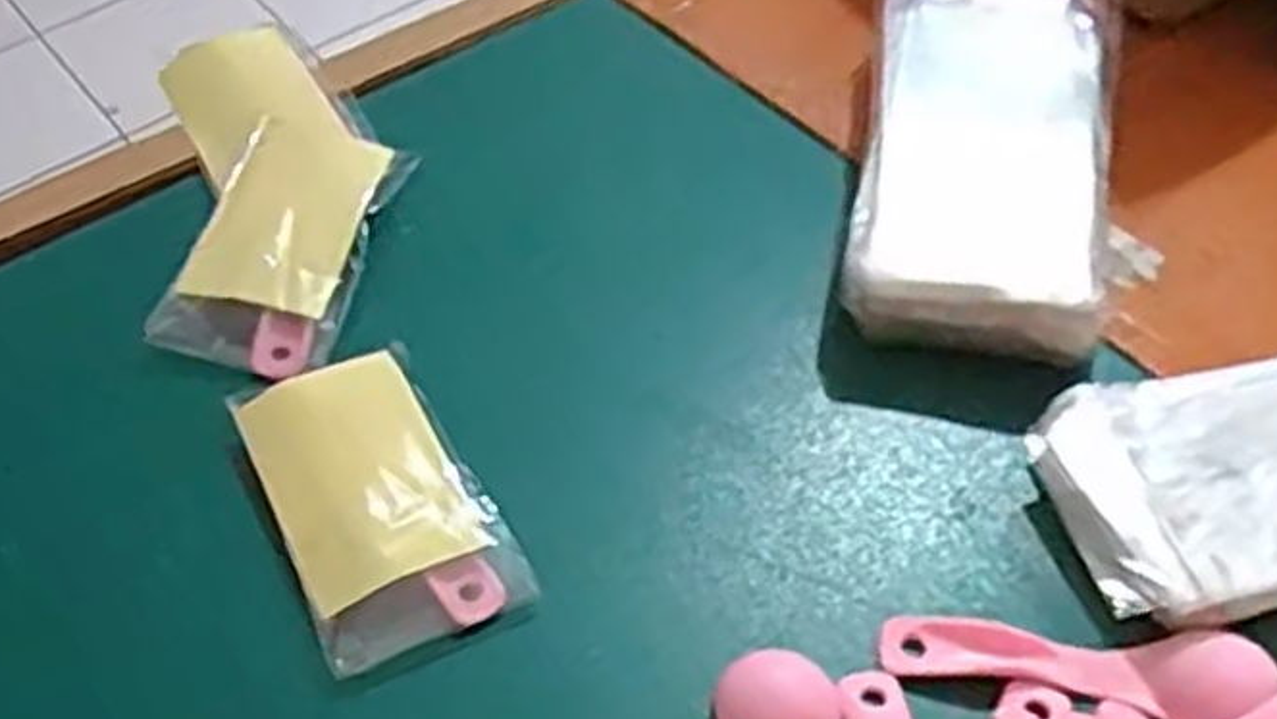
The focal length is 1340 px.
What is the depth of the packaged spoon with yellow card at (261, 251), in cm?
52.3
